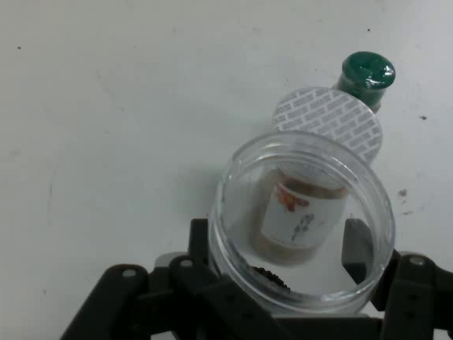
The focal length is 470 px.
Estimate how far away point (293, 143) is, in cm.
20.5
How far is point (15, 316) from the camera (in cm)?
31.5
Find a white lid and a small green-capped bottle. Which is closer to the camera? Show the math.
White lid: at (328, 117), depth ≈ 27.2 cm
Small green-capped bottle: at (367, 72), depth ≈ 32.1 cm
Comparison: 27.2 < 32.1
Answer: white lid
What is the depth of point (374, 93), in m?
0.321
